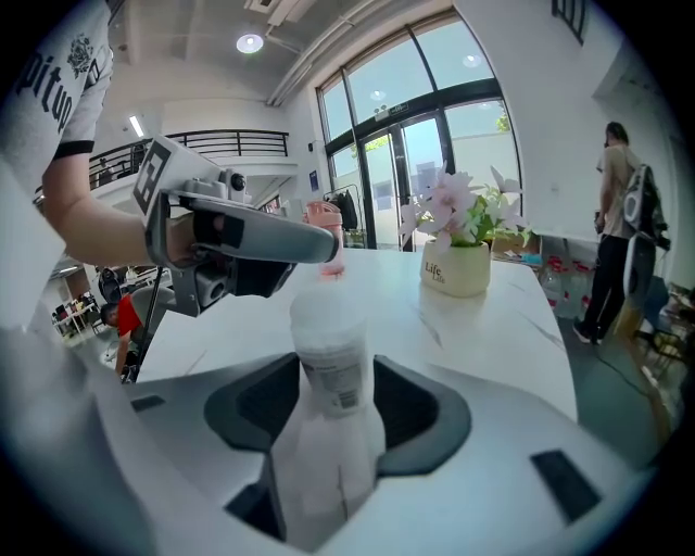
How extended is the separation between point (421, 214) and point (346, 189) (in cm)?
345.9

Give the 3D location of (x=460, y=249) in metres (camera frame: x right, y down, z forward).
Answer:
(0.177, -0.041, 0.204)

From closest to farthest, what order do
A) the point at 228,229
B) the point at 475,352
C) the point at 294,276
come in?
the point at 228,229 < the point at 475,352 < the point at 294,276

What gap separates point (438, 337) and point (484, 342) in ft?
0.171

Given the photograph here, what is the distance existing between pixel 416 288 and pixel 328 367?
0.248 metres

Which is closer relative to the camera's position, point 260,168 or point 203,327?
point 203,327

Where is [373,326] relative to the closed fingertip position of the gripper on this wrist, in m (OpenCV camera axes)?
(0.050, 0.010, 0.096)

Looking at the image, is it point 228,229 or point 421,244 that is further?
point 421,244

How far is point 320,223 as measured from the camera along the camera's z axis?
376 mm

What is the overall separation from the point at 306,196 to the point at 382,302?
14.422ft

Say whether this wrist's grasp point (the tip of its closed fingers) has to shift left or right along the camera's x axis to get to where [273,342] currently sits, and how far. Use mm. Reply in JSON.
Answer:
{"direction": "left", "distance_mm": 78}

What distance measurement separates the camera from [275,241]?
3.79 inches

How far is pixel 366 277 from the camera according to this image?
0.370m

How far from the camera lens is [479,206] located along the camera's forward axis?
0.155m

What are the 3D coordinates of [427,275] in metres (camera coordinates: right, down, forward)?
(0.159, -0.004, 0.274)

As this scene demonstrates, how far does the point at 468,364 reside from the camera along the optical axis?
11.7 centimetres

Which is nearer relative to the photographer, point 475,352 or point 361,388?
point 361,388

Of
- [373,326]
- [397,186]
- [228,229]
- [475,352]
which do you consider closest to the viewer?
[228,229]

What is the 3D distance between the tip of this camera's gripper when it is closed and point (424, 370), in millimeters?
91

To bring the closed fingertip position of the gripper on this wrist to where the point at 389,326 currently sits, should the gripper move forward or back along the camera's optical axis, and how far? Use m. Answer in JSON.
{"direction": "forward", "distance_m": 0.090}

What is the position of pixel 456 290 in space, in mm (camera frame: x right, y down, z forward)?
(181, 20, 221)

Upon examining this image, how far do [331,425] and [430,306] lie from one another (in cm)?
19.5

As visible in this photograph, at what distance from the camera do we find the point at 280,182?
459.1 cm

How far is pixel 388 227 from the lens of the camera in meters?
3.011

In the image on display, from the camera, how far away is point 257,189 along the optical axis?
479.0cm

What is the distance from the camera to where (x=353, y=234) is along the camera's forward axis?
11.886 ft

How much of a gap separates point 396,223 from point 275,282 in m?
3.088
